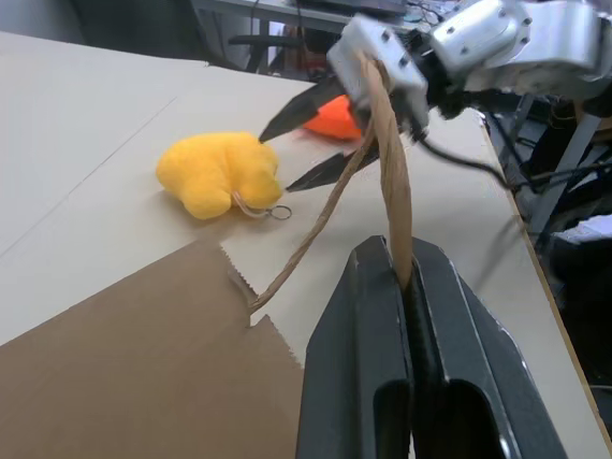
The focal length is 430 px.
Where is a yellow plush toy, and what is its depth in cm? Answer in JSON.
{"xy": [204, 169], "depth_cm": 35.2}
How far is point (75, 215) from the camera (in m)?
0.36
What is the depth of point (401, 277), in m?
0.07
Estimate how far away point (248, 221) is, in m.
0.38
